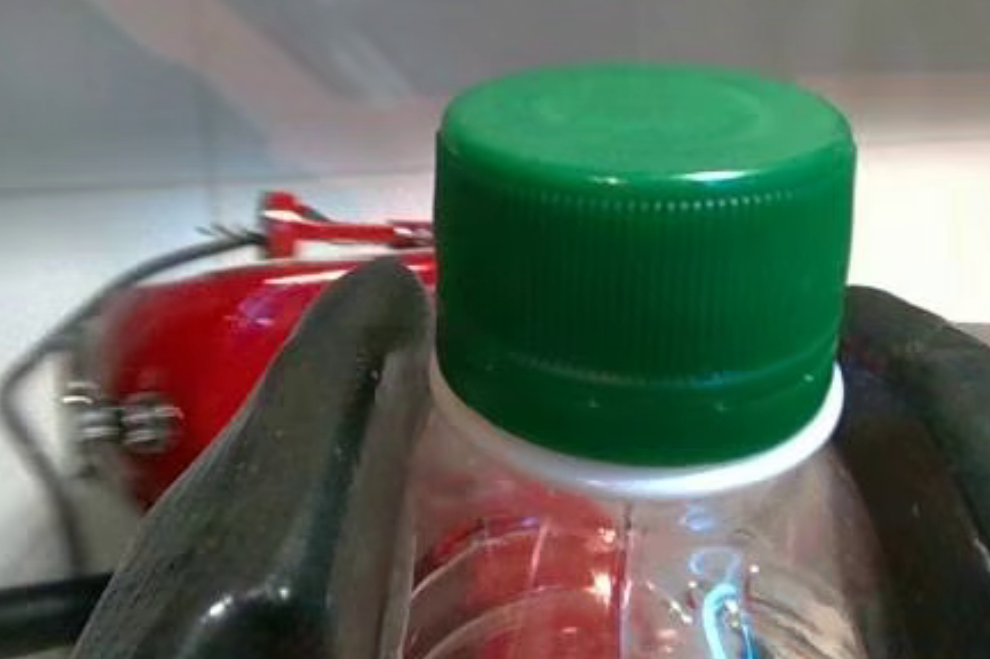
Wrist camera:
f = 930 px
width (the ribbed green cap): 3 cm
